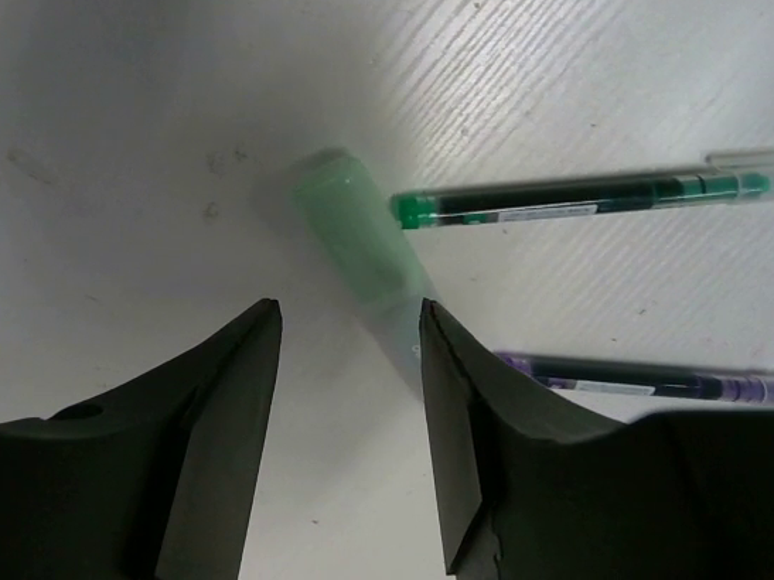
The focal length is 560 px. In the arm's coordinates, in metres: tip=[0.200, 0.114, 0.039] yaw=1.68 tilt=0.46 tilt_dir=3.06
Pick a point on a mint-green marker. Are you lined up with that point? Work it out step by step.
Mint-green marker: at (358, 242)
Going straight down, the gripper lands at: (344, 265)
Offset right in the image ≈ 0.005 m
Offset up in the image ≈ 0.009 m
Image right, in the arm's axes = (cos(yaw), sin(yaw)) = (cos(1.68), sin(1.68)) = (-0.109, 0.994)
Image up, in the arm's axes = (-sin(yaw), cos(yaw)) = (-0.994, -0.109)
Move = offset right × image right + offset up × image up = 0.005 × (-0.109, 0.994) + 0.009 × (-0.994, -0.109) = (-0.009, 0.004) m
Goal = tip + move = (0.200, 0.114) + (-0.009, 0.004) = (0.191, 0.118) m
Length of the move = √((-0.009)² + 0.004²) = 0.010 m
Lined up (within 0.02 m)? 0.010 < 0.02, so yes
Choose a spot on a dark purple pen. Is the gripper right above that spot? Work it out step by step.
Dark purple pen: at (641, 386)
Going straight down, the gripper lands at: (344, 265)
Offset right in the image ≈ 0.107 m
Offset up in the image ≈ -0.050 m
Image right, in the arm's axes = (cos(yaw), sin(yaw)) = (cos(1.68), sin(1.68)) = (-0.109, 0.994)
Image up, in the arm's axes = (-sin(yaw), cos(yaw)) = (-0.994, -0.109)
Move = offset right × image right + offset up × image up = 0.107 × (-0.109, 0.994) + (-0.050) × (-0.994, -0.109) = (0.038, 0.112) m
Goal = tip + move = (0.200, 0.114) + (0.038, 0.112) = (0.238, 0.226) m
Length of the move = √(0.038² + 0.112²) = 0.118 m
Lined up (within 0.02 m)? 0.118 ≥ 0.02, so no
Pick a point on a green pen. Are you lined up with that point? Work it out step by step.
Green pen: at (585, 198)
Going straight down, the gripper lands at: (344, 265)
Offset right in the image ≈ 0.073 m
Offset up in the image ≈ 0.023 m
Image right, in the arm's axes = (cos(yaw), sin(yaw)) = (cos(1.68), sin(1.68)) = (-0.109, 0.994)
Image up, in the arm's axes = (-sin(yaw), cos(yaw)) = (-0.994, -0.109)
Move = offset right × image right + offset up × image up = 0.073 × (-0.109, 0.994) + 0.023 × (-0.994, -0.109) = (-0.031, 0.070) m
Goal = tip + move = (0.200, 0.114) + (-0.031, 0.070) = (0.169, 0.184) m
Length of the move = √((-0.031)² + 0.070²) = 0.077 m
Lined up (within 0.02 m)? 0.077 ≥ 0.02, so no
